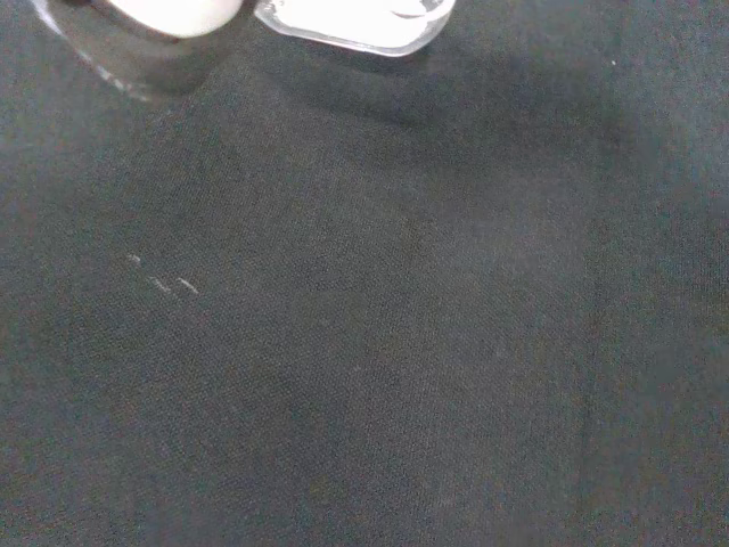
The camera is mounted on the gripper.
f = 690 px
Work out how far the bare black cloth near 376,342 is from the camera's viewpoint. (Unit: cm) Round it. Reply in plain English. Roughly 17 centimeters from the viewpoint.
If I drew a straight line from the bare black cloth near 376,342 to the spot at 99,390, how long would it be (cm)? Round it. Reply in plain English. 7 centimeters or so.
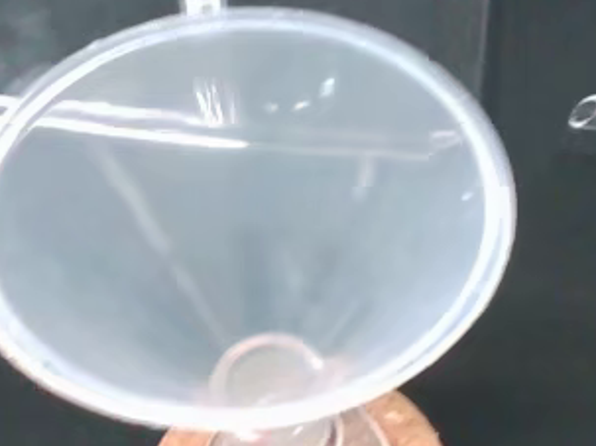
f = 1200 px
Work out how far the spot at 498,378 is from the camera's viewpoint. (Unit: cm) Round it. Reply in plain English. Roughly 36 centimeters from the viewpoint.
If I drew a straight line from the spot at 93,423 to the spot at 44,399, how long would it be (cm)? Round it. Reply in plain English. 2 centimeters or so.
